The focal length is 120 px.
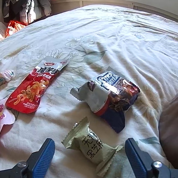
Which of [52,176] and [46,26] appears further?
[46,26]

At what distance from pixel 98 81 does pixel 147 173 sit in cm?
11.5

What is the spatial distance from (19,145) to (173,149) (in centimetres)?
19.0

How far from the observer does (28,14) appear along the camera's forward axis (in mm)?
1241

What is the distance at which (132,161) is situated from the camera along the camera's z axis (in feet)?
0.27

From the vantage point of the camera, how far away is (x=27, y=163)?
6.7cm

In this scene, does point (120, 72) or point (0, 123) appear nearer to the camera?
point (0, 123)

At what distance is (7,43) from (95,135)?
0.50m

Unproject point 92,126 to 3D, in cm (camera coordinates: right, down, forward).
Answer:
(0.4, 4.5, 14.1)

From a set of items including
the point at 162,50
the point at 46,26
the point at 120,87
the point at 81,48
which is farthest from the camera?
the point at 46,26

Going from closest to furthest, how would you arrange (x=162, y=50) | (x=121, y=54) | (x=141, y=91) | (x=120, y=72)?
(x=141, y=91) → (x=120, y=72) → (x=121, y=54) → (x=162, y=50)

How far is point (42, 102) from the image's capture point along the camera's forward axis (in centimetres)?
16.7

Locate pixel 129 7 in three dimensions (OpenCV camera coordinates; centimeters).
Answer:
(57.5, -123.3, 145.6)

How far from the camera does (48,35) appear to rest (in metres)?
0.38

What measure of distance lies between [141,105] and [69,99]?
106 millimetres

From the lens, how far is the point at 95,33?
0.36m

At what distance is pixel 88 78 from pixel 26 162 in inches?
6.32

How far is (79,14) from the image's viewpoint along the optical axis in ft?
2.18

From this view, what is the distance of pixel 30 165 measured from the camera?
0.214 ft

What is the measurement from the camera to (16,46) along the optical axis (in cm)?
34.5

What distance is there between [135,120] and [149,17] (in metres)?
0.98

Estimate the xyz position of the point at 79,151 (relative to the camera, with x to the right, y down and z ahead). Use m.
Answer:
(-0.010, 0.065, 0.116)
